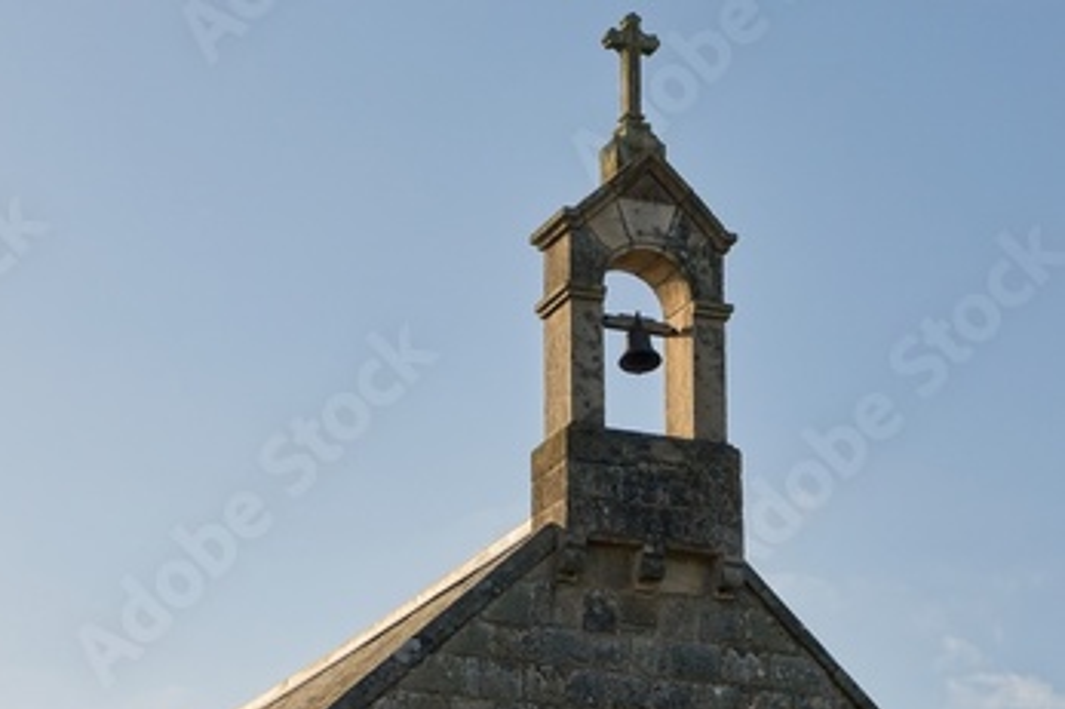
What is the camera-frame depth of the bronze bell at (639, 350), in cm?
1564.8
